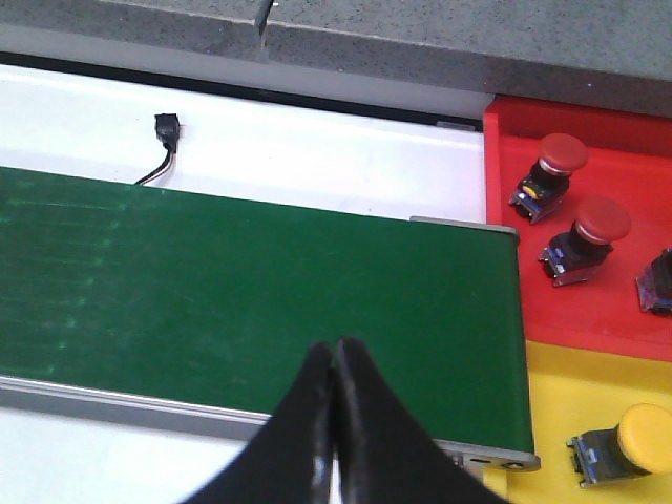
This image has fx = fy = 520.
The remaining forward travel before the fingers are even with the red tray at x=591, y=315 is 26.6 cm.
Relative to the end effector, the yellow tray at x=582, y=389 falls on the right.
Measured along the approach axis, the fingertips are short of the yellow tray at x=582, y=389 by 21.7 cm.
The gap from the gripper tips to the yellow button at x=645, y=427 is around 25.3 cm.
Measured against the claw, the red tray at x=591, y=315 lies right.
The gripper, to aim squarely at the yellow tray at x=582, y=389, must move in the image down.
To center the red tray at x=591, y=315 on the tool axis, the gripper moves 19.8 cm to the right and 12.8 cm down.
